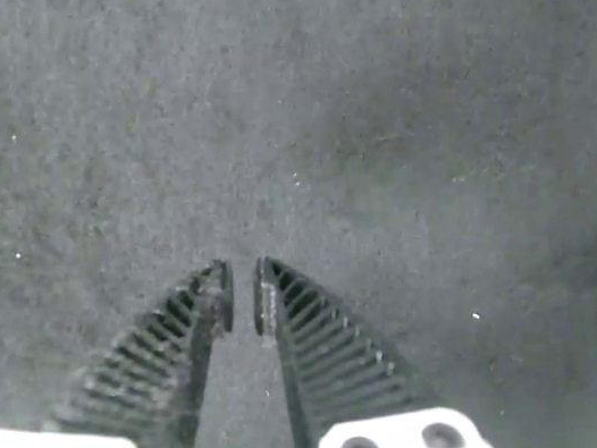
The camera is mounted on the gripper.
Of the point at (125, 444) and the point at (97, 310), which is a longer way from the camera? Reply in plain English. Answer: Ranking the point at (125, 444) and the point at (97, 310) by depth, the farther comes out as the point at (97, 310).
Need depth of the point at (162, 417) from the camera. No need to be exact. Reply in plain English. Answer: The camera sees the point at (162, 417) at a depth of 3 inches.
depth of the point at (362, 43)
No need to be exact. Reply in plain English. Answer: In this image, the depth of the point at (362, 43) is roughly 6 inches.
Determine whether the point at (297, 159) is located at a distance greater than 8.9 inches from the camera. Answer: no
